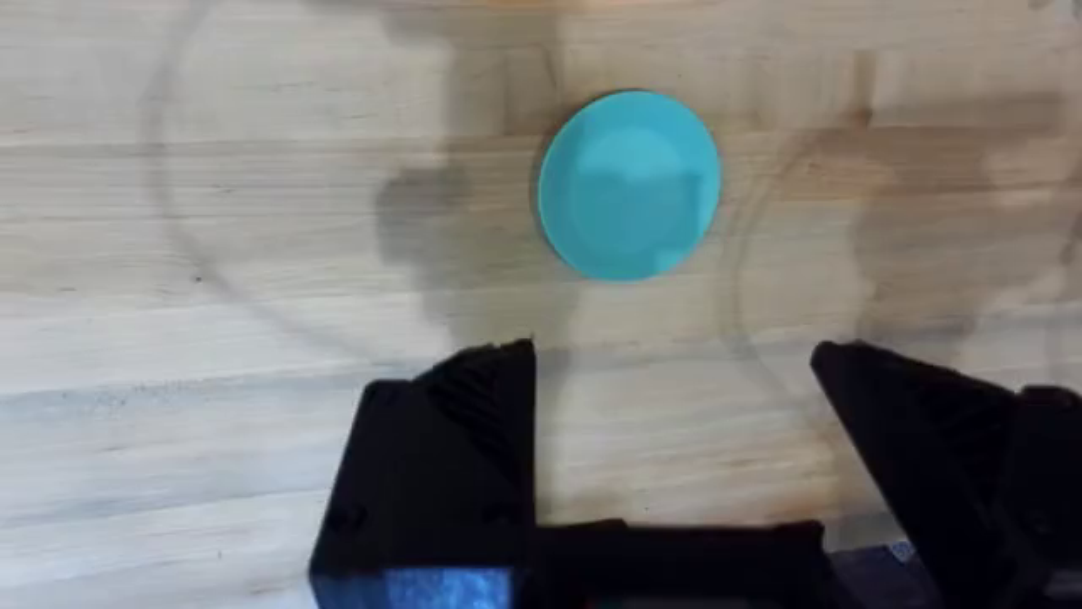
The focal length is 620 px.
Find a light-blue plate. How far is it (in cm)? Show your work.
Location: (629, 180)
Opposite edges: (628, 92), (628, 279)
Apparent span = 279 - 92 = 187 px
Physical span ≈ 11.3 cm
Depth = focal length × physical span / apparent span = 620 × 11.3 / 187 = 37.5 cm
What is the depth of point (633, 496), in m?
0.472
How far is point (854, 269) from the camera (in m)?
0.433
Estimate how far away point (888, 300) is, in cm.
44.8
